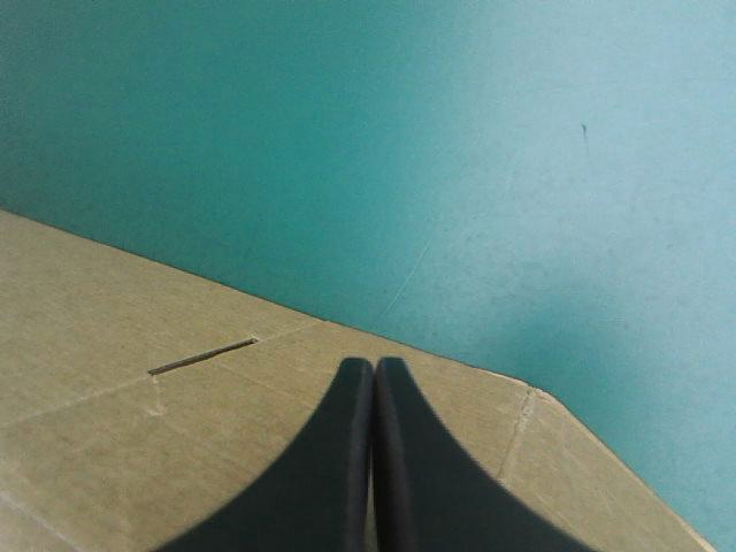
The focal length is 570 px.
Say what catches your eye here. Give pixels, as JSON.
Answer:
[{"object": "box", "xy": [138, 403]}, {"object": "cover", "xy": [288, 391]}]

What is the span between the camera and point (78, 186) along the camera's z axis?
335 mm

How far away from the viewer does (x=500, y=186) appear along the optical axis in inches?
10.01

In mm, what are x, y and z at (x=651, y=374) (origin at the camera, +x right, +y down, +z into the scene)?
(114, 50, 231)

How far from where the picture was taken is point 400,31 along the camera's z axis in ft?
0.899

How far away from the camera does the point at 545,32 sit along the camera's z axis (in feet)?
0.826

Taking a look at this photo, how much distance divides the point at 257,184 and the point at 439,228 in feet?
0.326

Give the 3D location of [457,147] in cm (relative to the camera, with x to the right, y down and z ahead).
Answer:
(4.2, -4.7, 26.2)

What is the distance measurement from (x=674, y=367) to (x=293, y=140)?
0.199m

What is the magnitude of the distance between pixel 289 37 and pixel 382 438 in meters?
0.247

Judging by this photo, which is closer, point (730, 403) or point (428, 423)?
point (428, 423)

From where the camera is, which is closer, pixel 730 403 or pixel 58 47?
pixel 730 403

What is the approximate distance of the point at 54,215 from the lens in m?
0.342

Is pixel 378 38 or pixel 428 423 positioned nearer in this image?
pixel 428 423

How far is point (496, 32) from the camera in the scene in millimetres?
259

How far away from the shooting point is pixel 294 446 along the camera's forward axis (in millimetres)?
84

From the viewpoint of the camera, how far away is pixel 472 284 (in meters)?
0.256

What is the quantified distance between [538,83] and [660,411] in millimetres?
146
